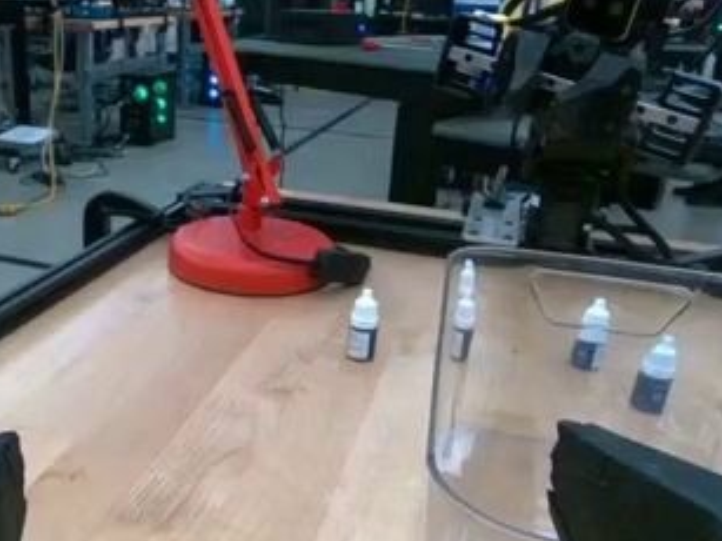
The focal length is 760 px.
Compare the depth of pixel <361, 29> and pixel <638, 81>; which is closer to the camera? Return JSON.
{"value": "pixel <638, 81>"}
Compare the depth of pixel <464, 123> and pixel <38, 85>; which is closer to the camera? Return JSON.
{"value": "pixel <464, 123>"}
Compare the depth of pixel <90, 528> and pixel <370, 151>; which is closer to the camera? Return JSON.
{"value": "pixel <90, 528>"}
